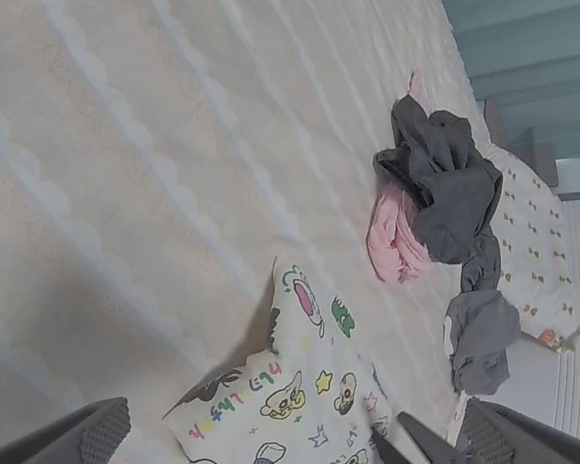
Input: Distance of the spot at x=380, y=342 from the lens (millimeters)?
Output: 484 mm.
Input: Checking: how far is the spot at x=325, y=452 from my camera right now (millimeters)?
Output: 300 mm.
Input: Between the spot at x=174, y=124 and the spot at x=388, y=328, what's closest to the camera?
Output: The spot at x=174, y=124.
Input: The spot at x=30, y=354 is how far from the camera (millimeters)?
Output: 172 mm.
